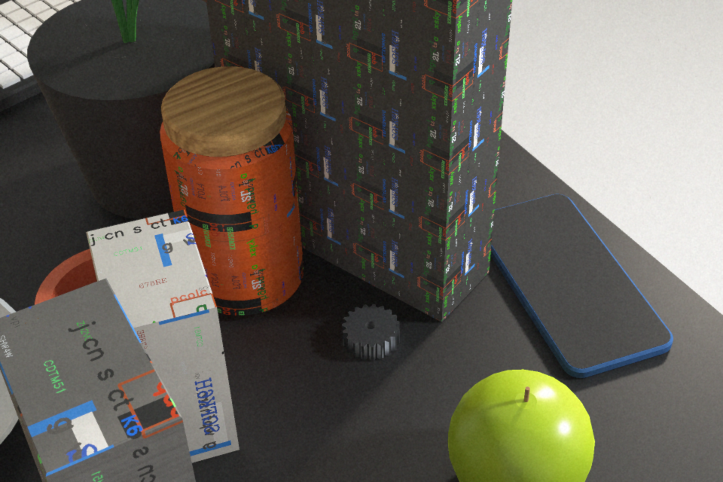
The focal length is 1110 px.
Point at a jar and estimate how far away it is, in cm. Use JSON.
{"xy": [236, 184], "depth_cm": 65.6}
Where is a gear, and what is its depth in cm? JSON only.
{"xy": [370, 332], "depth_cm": 71.1}
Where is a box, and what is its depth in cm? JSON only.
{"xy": [172, 320], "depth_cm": 57.3}
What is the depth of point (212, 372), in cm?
60.9
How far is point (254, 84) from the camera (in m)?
0.67
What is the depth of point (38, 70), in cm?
73.9
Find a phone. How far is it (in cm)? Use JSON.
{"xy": [575, 288], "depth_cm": 74.3}
